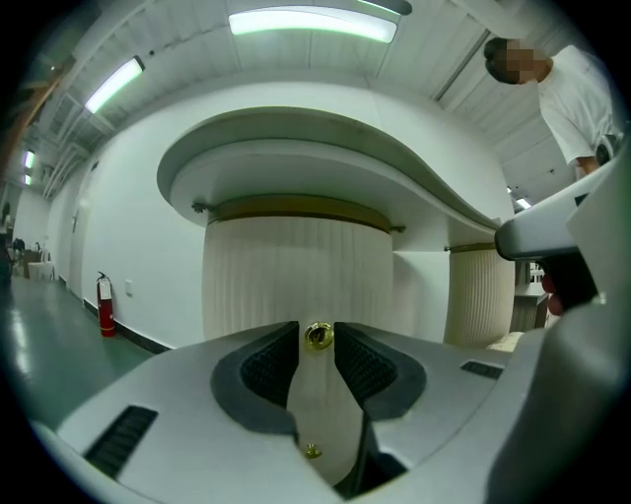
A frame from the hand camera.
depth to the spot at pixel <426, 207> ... 16.9 centimeters
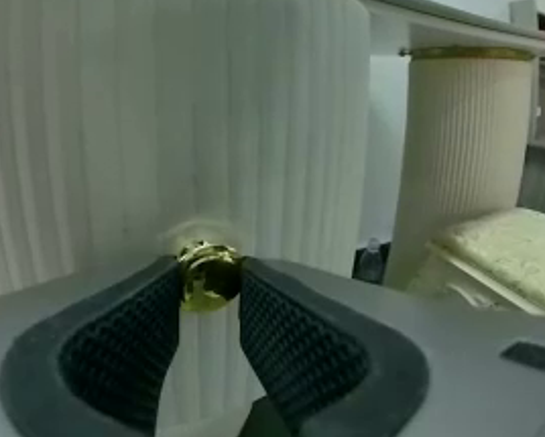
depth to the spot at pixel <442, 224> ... 64.6 centimeters
